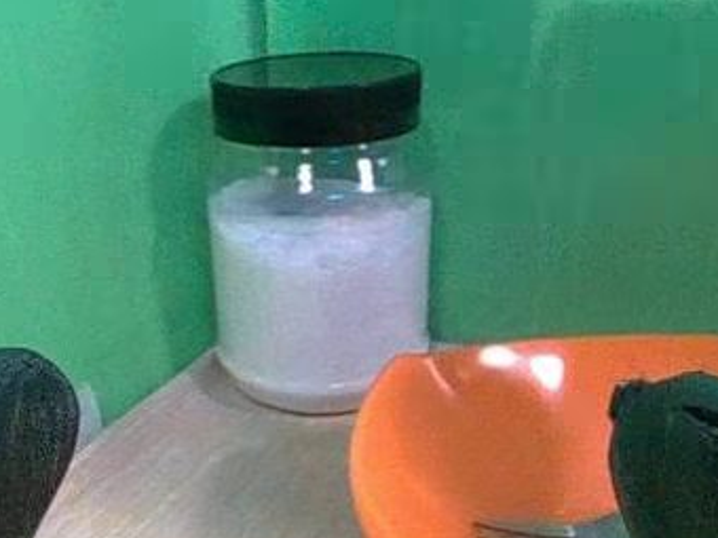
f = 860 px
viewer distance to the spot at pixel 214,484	35 centimetres
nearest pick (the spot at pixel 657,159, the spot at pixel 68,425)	the spot at pixel 68,425
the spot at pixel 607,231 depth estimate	43 centimetres
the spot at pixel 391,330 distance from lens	41 centimetres
